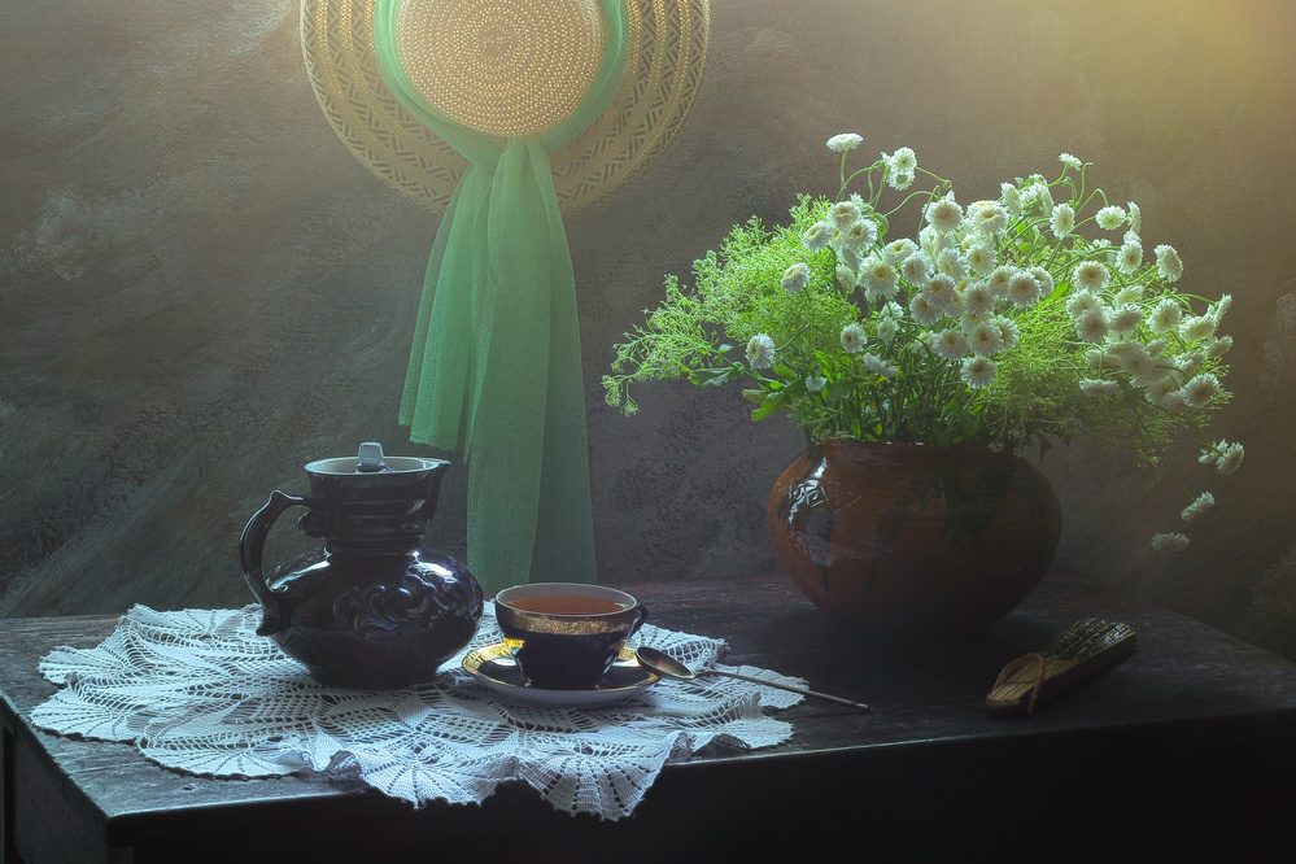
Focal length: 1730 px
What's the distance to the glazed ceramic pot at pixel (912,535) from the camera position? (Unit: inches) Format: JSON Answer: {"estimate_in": 50.8}
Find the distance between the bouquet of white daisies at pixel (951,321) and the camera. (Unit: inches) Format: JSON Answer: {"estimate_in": 50.2}
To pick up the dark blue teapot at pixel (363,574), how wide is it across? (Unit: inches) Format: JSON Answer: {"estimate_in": 6.2}
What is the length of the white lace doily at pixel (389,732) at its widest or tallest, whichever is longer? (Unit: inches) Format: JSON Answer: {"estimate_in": 18.7}
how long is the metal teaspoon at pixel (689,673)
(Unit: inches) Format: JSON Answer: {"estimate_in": 6.6}
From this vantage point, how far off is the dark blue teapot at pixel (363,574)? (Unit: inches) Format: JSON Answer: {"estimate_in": 45.7}
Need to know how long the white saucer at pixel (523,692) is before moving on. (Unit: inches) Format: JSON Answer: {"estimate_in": 5.3}
